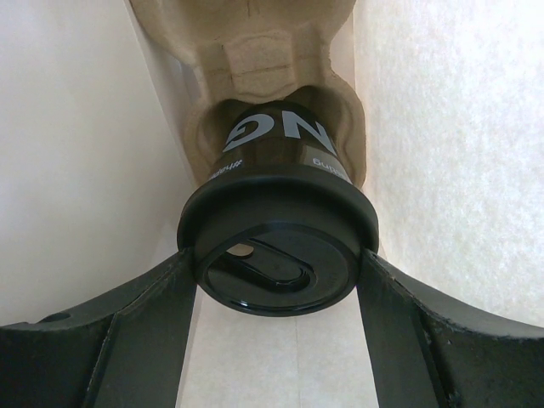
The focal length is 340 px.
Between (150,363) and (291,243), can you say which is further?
(291,243)

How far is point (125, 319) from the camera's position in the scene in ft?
0.24

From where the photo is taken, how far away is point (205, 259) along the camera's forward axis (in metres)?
0.12

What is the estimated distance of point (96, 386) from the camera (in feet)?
0.21

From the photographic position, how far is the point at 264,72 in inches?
7.28

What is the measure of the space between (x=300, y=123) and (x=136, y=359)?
4.91 inches

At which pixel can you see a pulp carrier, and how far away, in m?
[246, 42], 0.176 m

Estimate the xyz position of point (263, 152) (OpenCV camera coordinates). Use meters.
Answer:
(-0.006, -0.023, 0.137)

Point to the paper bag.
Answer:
(76, 169)

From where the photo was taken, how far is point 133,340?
0.249 ft

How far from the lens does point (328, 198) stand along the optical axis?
0.12 metres

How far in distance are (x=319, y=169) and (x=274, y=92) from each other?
0.09 metres

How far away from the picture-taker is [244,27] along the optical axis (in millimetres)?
174

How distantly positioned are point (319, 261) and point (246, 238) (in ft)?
0.10

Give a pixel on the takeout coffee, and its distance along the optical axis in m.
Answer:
(272,140), 0.144 m

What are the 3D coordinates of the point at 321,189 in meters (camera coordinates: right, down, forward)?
(0.015, -0.007, 0.121)

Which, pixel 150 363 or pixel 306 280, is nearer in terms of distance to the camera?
pixel 150 363

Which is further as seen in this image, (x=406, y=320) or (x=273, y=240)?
(x=273, y=240)

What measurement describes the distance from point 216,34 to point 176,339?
15.2 cm

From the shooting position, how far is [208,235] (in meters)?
0.12
